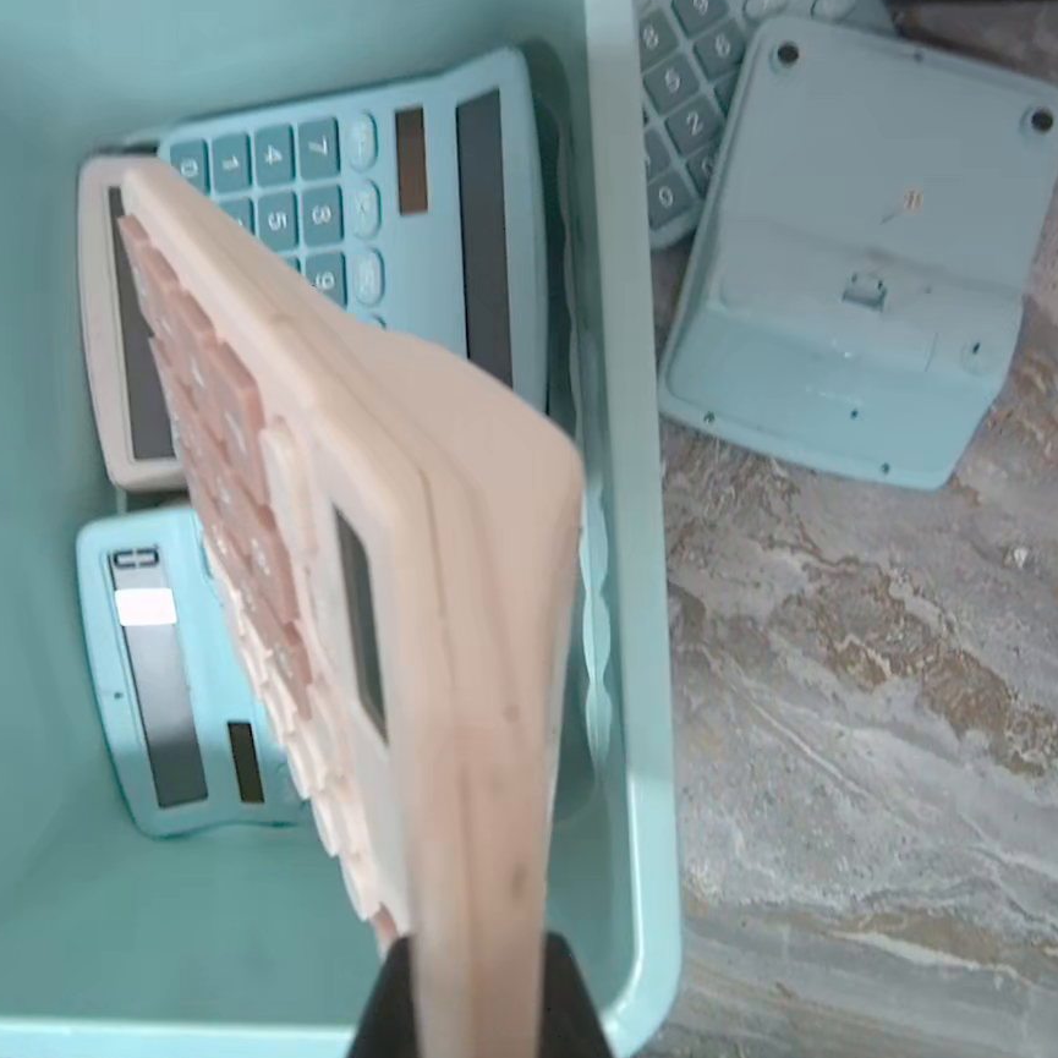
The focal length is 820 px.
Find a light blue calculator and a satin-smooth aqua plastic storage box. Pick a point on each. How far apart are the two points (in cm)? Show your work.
Light blue calculator: pixel (193, 750), depth ≈ 30.4 cm
Satin-smooth aqua plastic storage box: pixel (62, 16), depth ≈ 24.9 cm
Gap in the image plane ≈ 22.4 cm
Depth gap = 30.4 - 24.9 = 5.5 cm
Distance = √(gap in the image plane² + depth gap²) = √(22.4² + 5.5²) = 23.1 cm
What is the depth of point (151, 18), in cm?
25.5
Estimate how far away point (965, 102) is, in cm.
29.8
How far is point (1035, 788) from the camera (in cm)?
32.8
